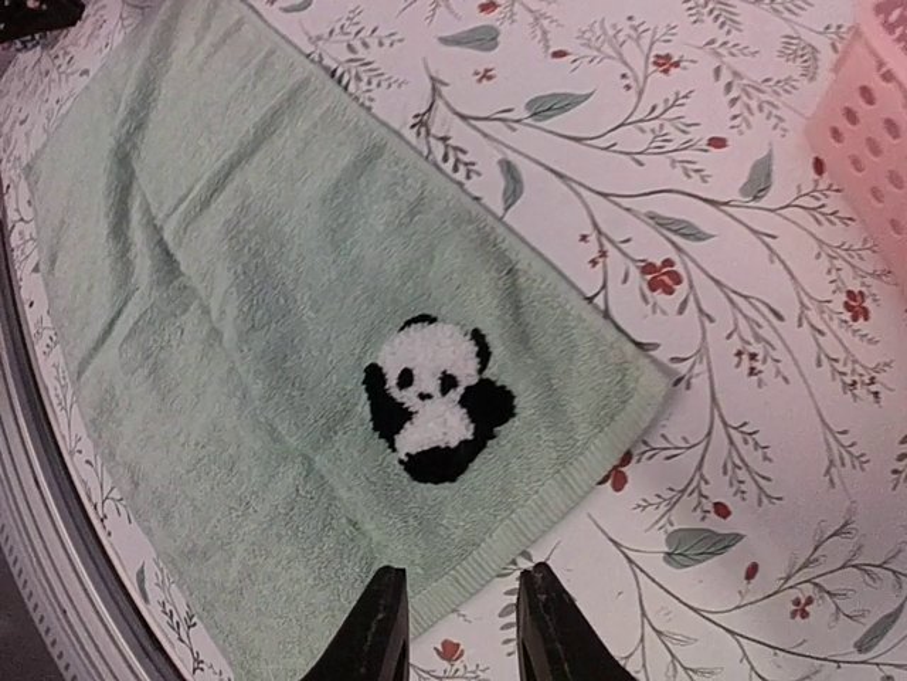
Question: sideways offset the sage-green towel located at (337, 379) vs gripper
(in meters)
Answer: left: 0.052

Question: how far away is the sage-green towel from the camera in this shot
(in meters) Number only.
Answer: 0.203

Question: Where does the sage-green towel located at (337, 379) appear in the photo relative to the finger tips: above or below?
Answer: above

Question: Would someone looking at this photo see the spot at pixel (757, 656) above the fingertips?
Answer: no

